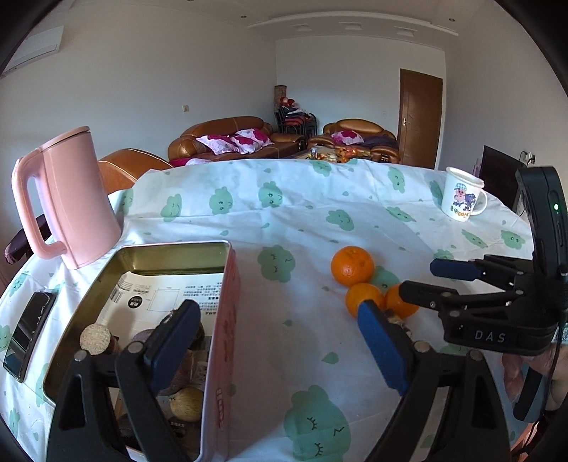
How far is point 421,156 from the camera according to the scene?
11.115 feet

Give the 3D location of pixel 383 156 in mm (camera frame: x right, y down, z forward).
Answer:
(1628, -1341, 2889)

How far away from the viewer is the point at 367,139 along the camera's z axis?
10.225 ft

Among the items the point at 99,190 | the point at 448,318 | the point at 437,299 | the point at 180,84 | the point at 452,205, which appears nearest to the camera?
the point at 448,318

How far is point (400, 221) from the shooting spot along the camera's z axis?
33.3 centimetres

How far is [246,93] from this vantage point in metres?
3.144

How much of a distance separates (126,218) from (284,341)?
1.205 ft

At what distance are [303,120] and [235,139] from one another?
5.653 ft

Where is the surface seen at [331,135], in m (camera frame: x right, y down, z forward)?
(0.934, -1.889, 3.390)

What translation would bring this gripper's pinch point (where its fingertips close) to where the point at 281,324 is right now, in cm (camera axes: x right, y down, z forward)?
(0.3, 3.8, 5.5)

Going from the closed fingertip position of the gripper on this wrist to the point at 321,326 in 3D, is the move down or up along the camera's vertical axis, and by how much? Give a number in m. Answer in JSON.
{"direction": "down", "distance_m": 0.039}

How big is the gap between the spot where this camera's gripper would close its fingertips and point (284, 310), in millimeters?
74

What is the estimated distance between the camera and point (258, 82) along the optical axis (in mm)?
3311

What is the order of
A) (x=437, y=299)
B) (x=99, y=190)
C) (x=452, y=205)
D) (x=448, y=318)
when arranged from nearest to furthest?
(x=448, y=318)
(x=437, y=299)
(x=99, y=190)
(x=452, y=205)

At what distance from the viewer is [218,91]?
263.9 centimetres

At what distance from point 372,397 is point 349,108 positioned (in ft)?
14.932

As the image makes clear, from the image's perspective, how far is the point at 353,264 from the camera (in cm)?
20.6

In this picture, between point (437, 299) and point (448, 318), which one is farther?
point (437, 299)

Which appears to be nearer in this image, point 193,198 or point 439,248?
point 439,248

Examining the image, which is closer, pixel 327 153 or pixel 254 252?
pixel 254 252

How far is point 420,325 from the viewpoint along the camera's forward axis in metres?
0.169

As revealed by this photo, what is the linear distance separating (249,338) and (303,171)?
0.331 m

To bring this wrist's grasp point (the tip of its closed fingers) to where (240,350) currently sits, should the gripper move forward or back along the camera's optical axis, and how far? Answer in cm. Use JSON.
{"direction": "forward", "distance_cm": 3.4}

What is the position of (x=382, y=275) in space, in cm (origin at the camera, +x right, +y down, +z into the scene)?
(12.2, 3.7, 23.2)

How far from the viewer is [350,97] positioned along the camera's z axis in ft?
11.059

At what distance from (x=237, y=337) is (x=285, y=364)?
0.163ft

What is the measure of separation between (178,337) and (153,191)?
0.381 m
